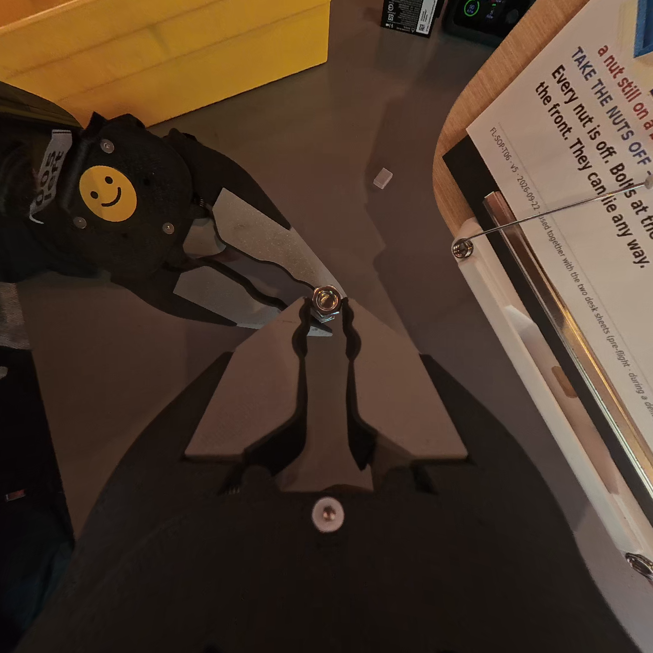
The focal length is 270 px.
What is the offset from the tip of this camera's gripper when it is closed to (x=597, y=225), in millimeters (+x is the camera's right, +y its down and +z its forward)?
(124, -32, -28)

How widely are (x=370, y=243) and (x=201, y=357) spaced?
0.19 m

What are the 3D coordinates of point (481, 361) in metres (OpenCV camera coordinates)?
(0.138, 0.031, 0.243)

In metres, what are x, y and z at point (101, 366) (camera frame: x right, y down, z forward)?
(-0.211, 0.037, 0.257)

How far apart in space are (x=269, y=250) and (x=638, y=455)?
8.71 inches

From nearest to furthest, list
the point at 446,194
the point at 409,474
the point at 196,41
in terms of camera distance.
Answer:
the point at 409,474, the point at 446,194, the point at 196,41

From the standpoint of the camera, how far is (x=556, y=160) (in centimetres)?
12.8

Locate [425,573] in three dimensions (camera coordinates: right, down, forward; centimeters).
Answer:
(1.6, 3.9, 4.3)

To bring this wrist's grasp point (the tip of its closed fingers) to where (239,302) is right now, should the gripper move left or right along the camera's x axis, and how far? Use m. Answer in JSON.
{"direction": "left", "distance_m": 0.053}

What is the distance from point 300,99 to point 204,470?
331 millimetres

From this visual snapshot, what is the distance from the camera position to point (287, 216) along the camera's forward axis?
0.26 metres

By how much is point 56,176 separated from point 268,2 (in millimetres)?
208

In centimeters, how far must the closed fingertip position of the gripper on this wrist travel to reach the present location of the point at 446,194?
10.7

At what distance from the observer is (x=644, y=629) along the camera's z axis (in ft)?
0.72

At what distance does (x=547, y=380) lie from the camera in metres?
0.16

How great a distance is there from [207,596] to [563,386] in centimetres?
19.1

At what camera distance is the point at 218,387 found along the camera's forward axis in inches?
3.20

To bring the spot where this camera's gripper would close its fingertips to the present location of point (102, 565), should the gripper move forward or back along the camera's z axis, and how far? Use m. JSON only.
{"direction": "back", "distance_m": 0.106}

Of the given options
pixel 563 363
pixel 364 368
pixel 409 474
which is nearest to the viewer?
pixel 409 474

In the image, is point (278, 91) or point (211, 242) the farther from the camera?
point (278, 91)

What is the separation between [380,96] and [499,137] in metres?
0.18

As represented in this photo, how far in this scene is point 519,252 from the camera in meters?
0.15

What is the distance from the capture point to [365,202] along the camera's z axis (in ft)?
0.85

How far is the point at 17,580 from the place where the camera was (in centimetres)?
28.9

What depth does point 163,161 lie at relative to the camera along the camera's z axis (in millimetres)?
136

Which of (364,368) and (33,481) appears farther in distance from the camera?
(33,481)

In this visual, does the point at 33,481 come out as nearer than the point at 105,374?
No
